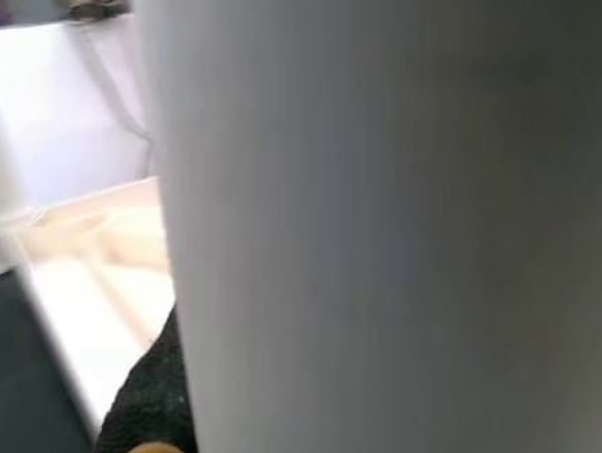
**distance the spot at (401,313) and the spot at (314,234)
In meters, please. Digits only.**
0.011

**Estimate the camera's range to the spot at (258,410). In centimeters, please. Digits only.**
6.1

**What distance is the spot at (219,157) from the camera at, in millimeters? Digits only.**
52

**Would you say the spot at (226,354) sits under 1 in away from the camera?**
No

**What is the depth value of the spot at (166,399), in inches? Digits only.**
2.7

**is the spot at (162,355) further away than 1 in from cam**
Yes

